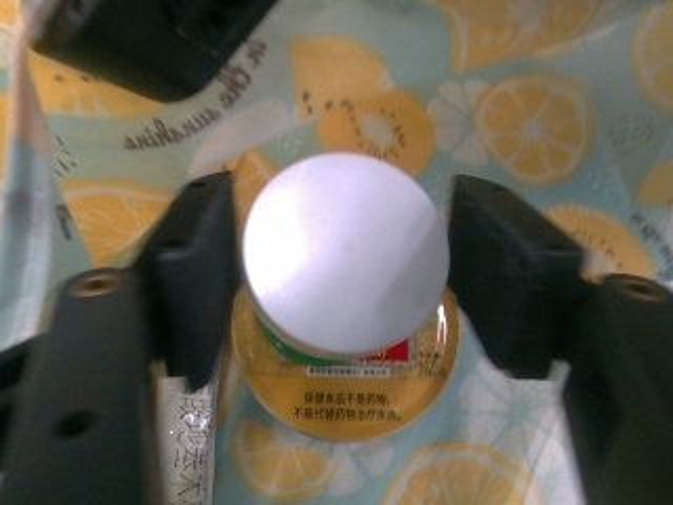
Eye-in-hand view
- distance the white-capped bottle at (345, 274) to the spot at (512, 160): 0.135 m
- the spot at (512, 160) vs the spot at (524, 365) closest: the spot at (524, 365)
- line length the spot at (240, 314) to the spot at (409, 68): 0.127 m
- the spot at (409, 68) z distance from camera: 0.194 m
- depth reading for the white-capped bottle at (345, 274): 0.080 m
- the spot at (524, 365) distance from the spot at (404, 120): 0.128 m
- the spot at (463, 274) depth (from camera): 0.099 m
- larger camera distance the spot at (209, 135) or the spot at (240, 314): the spot at (209, 135)
